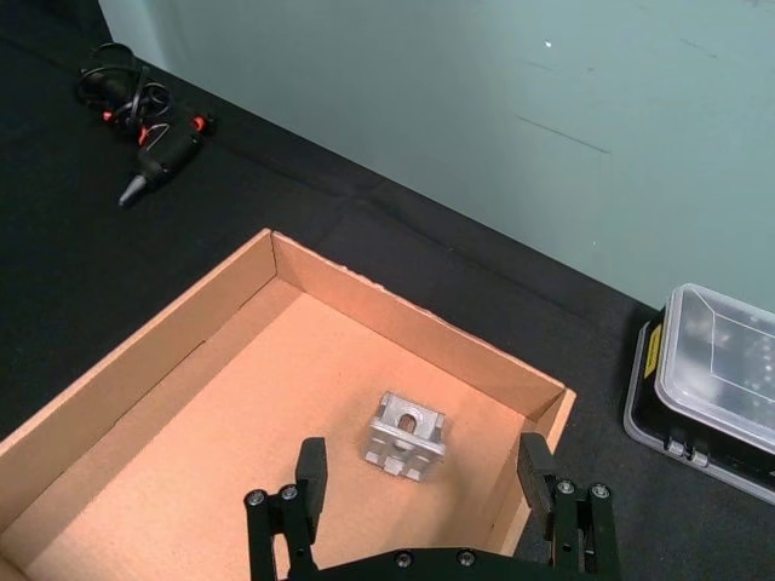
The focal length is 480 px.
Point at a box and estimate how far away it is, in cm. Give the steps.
Location: (127, 478)
Edge pixels: (45, 407), (572, 401)
Span in pixels = sqrt((572 - 45)^2 + (407 - 401)^2) = 527 px
True span: about 24.6 cm
Depth = focal length * true span / span in pixels = 480 * 24.6 / 527 = 22.4 cm
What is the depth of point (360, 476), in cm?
24.1
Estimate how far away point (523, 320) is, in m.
0.321
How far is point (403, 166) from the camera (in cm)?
74.9
